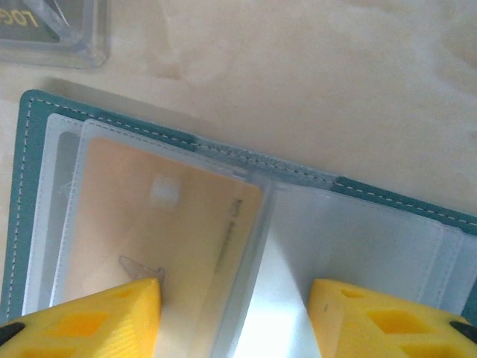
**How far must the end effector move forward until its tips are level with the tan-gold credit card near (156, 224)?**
0.6cm

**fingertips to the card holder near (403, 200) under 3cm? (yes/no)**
no

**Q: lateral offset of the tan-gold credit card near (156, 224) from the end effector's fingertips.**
2.5cm to the left

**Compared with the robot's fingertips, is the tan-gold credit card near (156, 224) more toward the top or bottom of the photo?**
top

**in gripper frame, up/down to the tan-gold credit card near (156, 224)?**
2.2cm up

